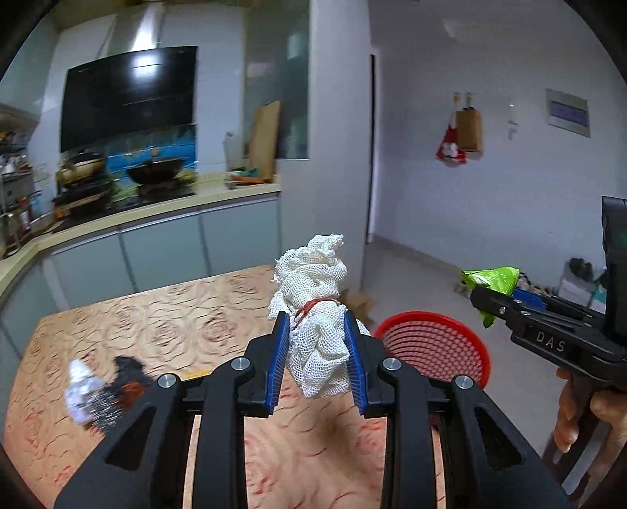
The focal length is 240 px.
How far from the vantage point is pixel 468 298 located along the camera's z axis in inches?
61.44

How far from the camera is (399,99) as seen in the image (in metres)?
1.787

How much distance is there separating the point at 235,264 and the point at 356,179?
67.9cm

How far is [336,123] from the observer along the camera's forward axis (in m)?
0.843

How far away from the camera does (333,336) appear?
0.352 ft

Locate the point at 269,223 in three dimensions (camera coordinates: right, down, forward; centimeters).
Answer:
(-21.1, -17.6, 114.3)

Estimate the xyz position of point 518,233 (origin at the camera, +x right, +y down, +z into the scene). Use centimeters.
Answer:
(152.1, -19.5, 130.0)

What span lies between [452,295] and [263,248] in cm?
141.2

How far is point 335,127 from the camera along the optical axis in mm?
846

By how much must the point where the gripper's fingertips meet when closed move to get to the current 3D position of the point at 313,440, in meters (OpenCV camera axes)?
(0.000, 0.156, 0.073)

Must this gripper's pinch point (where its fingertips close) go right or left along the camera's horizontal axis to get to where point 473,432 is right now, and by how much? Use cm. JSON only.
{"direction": "right", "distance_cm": 4.3}

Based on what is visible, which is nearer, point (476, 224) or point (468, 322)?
point (468, 322)

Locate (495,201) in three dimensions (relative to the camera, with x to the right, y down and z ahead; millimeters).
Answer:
(1375, -445, 1407)

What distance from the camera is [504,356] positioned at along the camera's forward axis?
1.004m

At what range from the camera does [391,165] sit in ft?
6.975

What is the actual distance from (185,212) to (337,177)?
64.0cm

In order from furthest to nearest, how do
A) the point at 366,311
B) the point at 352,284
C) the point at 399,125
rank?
the point at 399,125, the point at 352,284, the point at 366,311

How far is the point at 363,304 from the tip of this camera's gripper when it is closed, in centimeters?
104.8

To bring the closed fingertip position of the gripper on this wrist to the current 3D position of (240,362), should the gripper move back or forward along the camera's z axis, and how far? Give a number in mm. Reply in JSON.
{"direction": "back", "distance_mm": 54}

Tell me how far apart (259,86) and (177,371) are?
1.385m

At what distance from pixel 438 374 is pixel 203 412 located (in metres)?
0.492

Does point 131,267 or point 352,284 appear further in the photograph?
point 352,284

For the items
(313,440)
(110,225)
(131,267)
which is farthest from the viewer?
(131,267)

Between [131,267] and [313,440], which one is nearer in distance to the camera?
[313,440]

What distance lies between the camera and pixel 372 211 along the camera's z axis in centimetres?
247.1

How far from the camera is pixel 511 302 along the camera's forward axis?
12.2 centimetres

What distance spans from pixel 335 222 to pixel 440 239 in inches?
53.65
